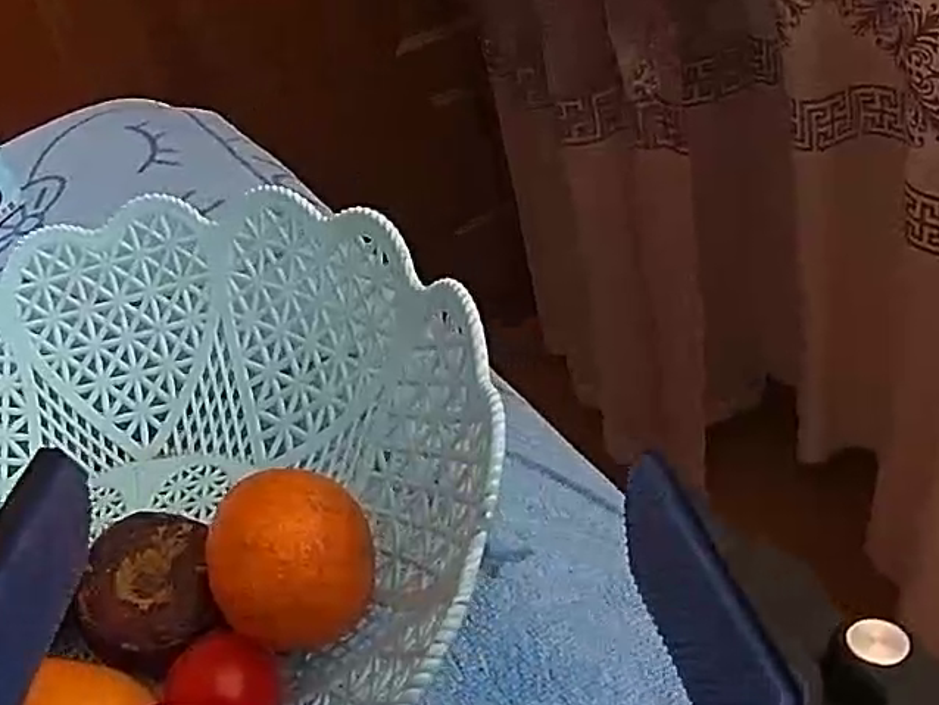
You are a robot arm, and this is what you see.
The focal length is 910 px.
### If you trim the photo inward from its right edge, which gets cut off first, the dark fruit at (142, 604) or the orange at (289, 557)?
the orange

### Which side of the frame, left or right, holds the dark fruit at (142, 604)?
left

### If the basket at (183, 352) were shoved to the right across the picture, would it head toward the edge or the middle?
the middle

